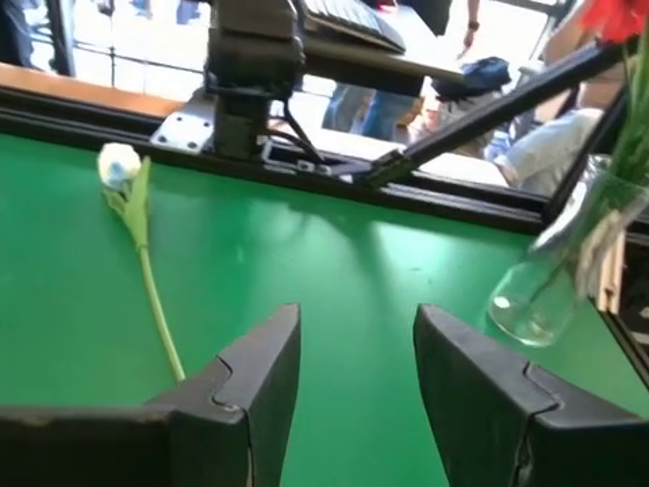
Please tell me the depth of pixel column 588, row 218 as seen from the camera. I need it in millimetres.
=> Approximately 294 millimetres
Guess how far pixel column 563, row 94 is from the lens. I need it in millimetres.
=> Approximately 421 millimetres
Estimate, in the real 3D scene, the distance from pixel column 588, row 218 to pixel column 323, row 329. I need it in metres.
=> Approximately 0.194 metres
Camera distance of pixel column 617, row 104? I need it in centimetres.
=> Approximately 40.5 centimetres
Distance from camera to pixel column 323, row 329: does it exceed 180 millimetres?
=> Yep
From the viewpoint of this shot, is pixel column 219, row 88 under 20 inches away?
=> Yep
